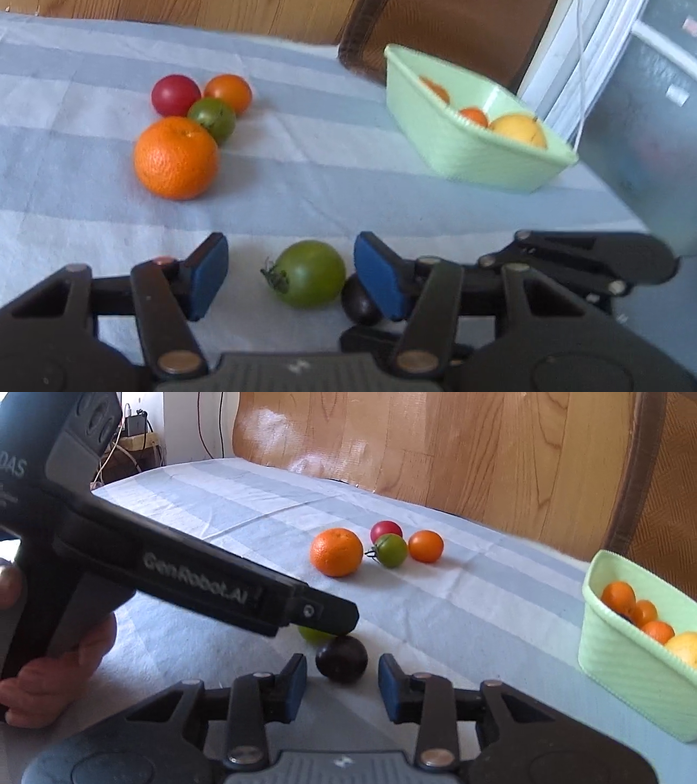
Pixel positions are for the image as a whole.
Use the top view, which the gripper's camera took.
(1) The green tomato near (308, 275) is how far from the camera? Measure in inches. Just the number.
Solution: 5.8
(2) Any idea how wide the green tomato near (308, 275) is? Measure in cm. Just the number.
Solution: 2.9
